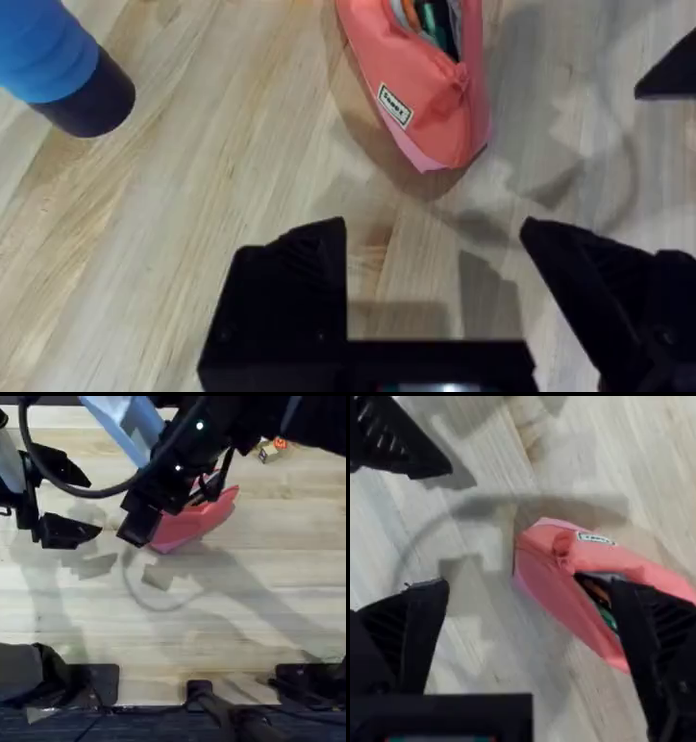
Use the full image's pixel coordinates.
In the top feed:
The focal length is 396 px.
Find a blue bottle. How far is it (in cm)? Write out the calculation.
Location: (54, 60)
Opposite edges: (19, 100), (90, 35)
Size in the image = √((90 − 19)² + (100 − 35)²) = 96 px
Physical size ≈ 7.0 cm
Depth = focal length × physical size ÷ size in the image = 396 × 7.0 ÷ 96 = 28.9 cm
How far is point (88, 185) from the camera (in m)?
0.339
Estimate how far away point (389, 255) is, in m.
0.317
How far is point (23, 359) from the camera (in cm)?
29.6
